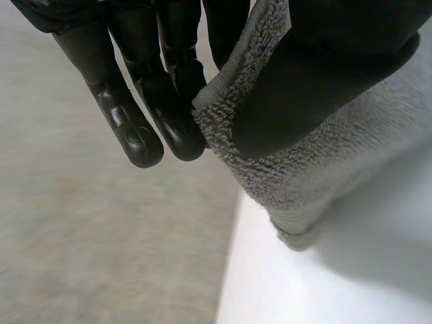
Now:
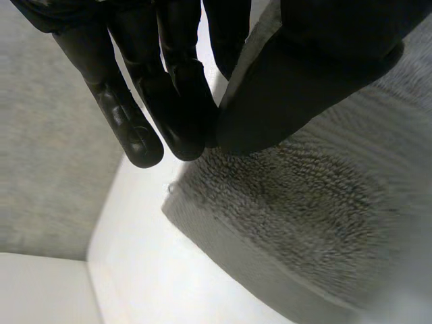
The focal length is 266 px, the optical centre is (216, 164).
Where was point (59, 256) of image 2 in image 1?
out of view
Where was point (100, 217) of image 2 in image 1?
[221, 301]
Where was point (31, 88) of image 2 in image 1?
[153, 191]
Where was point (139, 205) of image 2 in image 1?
[275, 292]
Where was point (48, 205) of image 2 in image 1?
[175, 295]
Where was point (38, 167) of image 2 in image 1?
[164, 260]
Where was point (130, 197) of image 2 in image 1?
[258, 282]
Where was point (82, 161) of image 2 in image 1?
[199, 248]
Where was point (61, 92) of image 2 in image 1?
[176, 189]
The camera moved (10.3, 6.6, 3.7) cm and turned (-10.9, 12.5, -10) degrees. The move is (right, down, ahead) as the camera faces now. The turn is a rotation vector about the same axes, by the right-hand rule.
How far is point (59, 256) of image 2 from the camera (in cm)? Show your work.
Match in image 1: out of view, so can't triangulate
Depth by eye ≈ 62.3 cm
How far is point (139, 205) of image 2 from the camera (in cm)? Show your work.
Match in image 1: (275, 292)
Lens distortion: small
Corrected for the turn = (275, 292) rotated by (10.9, -12.5, 10) degrees = (197, 236)
Shift in x = 197 − 139 = 58 px
Pixels from centre = 197 − 216 = -19 px
Depth = (focal length × move right − pixels from centre × move ahead) ÷ shift = (266 × 10.3 − (-19) × 3.7) ÷ 58 = (2739.8 − (-70.3)) ÷ 58 = 2810.1 ÷ 58 = 48.4 cm
